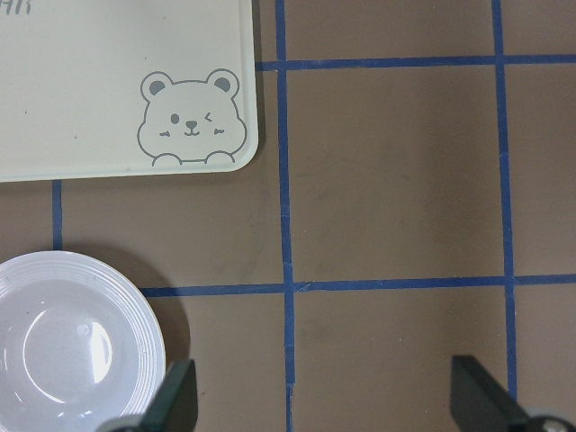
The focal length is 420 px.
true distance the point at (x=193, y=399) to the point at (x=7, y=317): 39 cm
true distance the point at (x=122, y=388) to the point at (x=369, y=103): 40 cm
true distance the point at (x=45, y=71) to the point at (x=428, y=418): 56 cm
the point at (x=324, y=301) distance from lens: 45 cm
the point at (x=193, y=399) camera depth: 14 cm
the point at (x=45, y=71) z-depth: 45 cm
